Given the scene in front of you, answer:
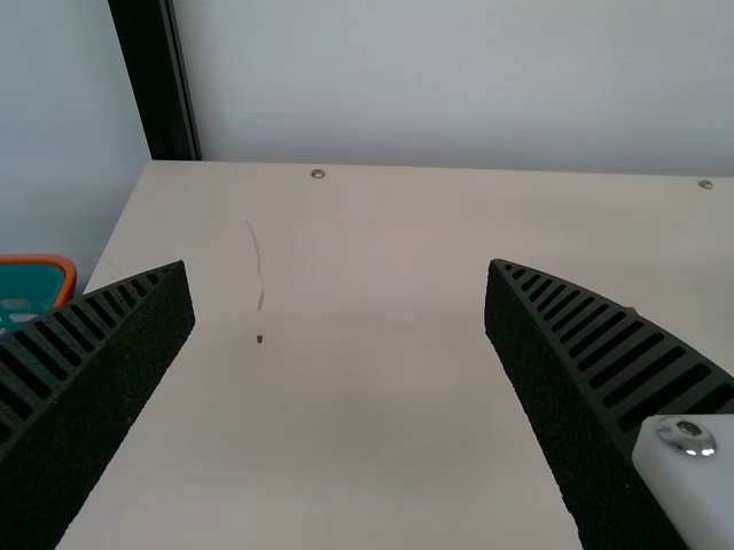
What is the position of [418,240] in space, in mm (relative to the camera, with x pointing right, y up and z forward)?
(45, 24, 396)

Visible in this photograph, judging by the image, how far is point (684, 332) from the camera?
345mm

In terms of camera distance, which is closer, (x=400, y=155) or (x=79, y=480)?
(x=79, y=480)

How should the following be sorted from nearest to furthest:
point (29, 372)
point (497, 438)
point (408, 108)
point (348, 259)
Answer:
point (29, 372)
point (497, 438)
point (348, 259)
point (408, 108)

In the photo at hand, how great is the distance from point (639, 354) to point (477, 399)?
0.711ft

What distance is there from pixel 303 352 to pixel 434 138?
313 mm

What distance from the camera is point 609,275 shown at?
38.6 cm

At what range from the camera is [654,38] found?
44.7cm

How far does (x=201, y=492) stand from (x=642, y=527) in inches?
9.00

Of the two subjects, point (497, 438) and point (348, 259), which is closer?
point (497, 438)

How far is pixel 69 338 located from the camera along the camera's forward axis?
91 mm

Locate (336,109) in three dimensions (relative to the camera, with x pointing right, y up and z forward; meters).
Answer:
(-0.033, 0.170, 0.478)

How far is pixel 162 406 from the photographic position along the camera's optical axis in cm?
26.7

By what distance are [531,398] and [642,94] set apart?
519 mm

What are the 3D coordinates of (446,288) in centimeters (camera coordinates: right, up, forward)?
(6.3, -1.6, 35.7)

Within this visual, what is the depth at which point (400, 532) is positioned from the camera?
0.230 m

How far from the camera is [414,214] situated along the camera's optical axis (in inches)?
16.59

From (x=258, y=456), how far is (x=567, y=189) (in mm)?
405

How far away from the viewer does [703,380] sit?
75mm

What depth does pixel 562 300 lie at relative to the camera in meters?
0.101

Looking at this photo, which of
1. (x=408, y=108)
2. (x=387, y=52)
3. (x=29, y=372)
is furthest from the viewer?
(x=408, y=108)

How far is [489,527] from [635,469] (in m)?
0.203

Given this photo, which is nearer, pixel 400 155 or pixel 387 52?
pixel 387 52
